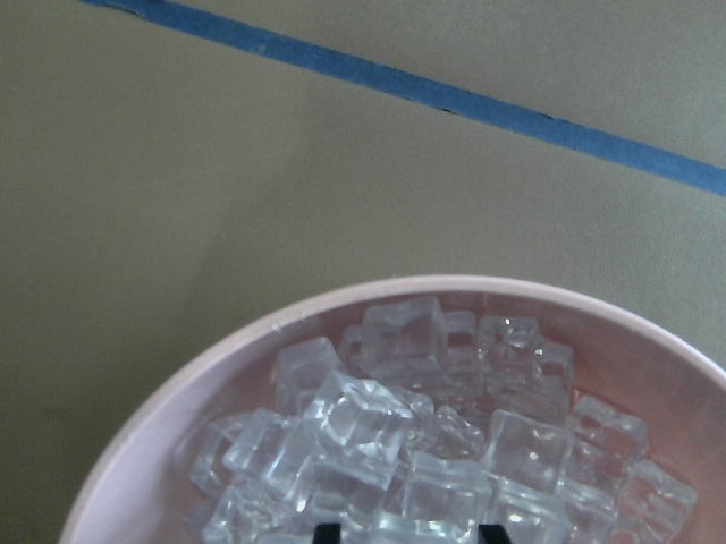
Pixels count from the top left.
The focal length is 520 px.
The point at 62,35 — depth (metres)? 0.207 m or so.
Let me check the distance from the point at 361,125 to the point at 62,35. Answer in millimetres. Around 123 mm, point to point.
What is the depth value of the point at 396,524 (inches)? Approximately 6.5 in.
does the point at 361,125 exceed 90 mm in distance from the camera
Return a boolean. True
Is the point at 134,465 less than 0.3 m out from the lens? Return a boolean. True
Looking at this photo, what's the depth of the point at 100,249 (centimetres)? Roughly 21.7 cm from the viewpoint.
